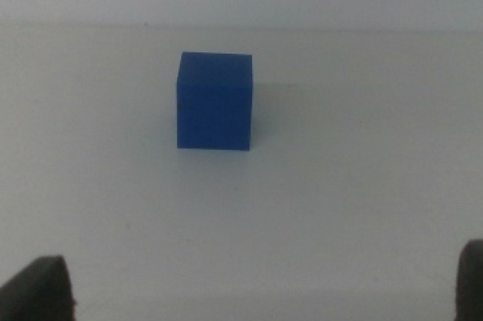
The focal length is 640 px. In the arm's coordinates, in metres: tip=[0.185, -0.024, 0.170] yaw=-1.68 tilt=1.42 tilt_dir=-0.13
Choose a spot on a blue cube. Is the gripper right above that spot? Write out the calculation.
Blue cube: pixel (216, 101)
Spot straight below the gripper: below the image
Offset right in the image ~ -0.016 m
Offset up in the image ~ 0.283 m
Image right, in the arm's axes = (cos(yaw), sin(yaw)) = (cos(-1.68), sin(-1.68)) = (-0.109, -0.994)
Image up, in the arm's axes = (-sin(yaw), cos(yaw)) = (0.994, -0.109)
Move = offset right * image right + offset up * image up = -0.016 * (-0.109, -0.994) + 0.283 * (0.994, -0.109) = (0.283, -0.015) m
Goal = tip + move = (0.185, -0.024) + (0.283, -0.015) = (0.468, -0.039) m
Distance to move = sqrt(0.283**2 + (-0.015)**2) = 0.283 m
Lined up (within 0.02 m)? 0.283 >= 0.02, so no
